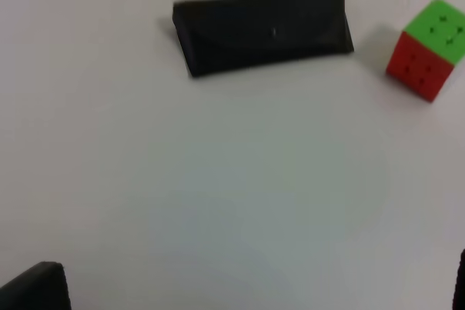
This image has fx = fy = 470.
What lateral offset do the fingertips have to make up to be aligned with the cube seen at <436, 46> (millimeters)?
right: 143 mm
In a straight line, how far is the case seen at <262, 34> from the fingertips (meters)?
about 0.325 m
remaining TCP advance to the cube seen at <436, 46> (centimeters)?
about 27.3 cm
